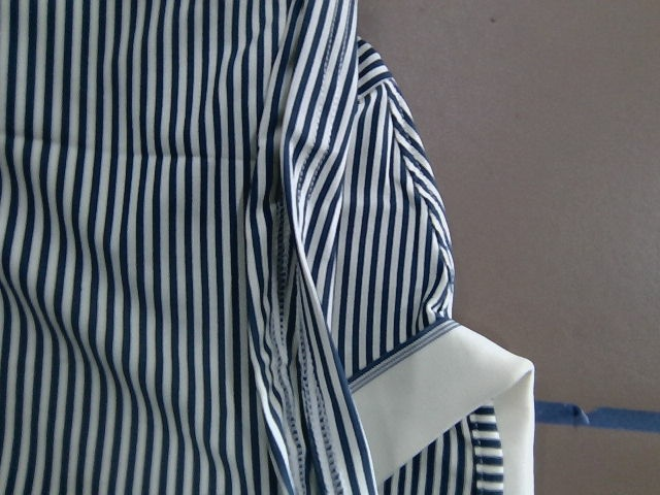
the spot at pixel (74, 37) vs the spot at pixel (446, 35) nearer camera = spot at pixel (74, 37)
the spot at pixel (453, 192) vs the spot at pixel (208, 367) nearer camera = spot at pixel (208, 367)
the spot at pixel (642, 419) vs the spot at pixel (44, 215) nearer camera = spot at pixel (44, 215)
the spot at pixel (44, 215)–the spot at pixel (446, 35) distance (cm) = 19.5
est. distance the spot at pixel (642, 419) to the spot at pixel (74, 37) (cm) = 30.5
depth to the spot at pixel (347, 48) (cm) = 20.9
